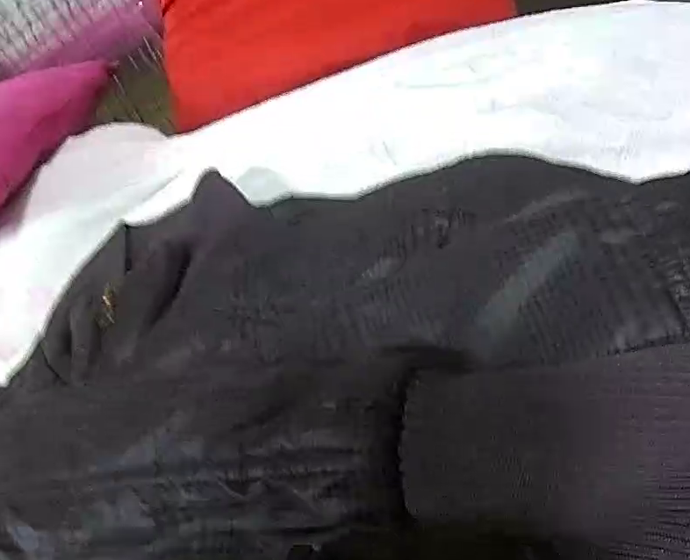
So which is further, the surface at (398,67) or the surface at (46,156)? The surface at (46,156).
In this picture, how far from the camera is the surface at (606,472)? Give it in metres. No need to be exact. 0.10 m.
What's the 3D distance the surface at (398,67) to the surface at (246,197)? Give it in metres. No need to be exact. 0.20 m.
